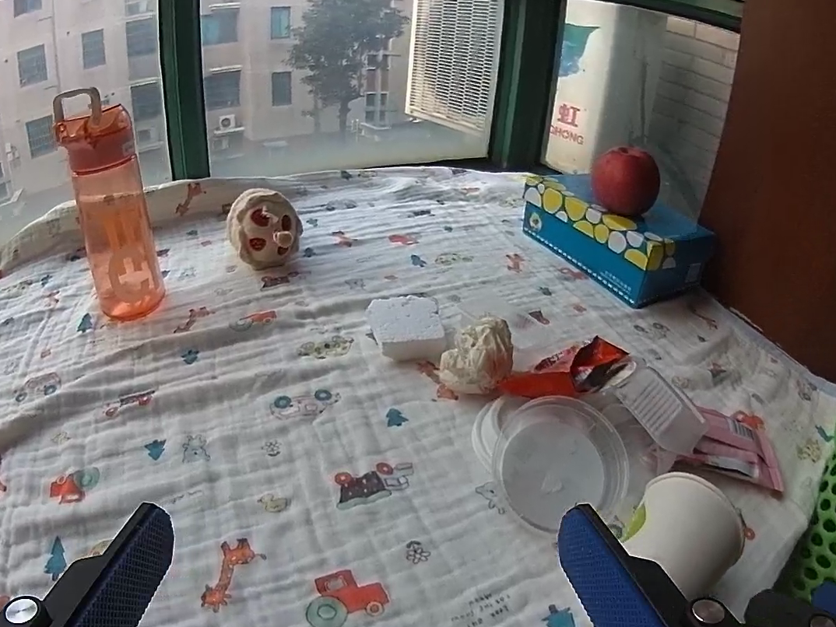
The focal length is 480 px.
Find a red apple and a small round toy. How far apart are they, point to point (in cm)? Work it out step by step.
Red apple: pixel (624, 174), depth ≈ 45.4 cm
Small round toy: pixel (265, 227), depth ≈ 48.4 cm
Difference across the image ≈ 40.5 cm
Depth difference = 48.4 - 45.4 = 3.0 cm
Distance = √(difference across the image² + depth difference²) = √(40.5² + 3.0²) = 40.6 cm
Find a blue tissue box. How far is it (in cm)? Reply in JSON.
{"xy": [645, 258], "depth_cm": 43.8}
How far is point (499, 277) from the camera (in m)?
0.523
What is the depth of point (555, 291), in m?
0.504
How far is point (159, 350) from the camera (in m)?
0.405
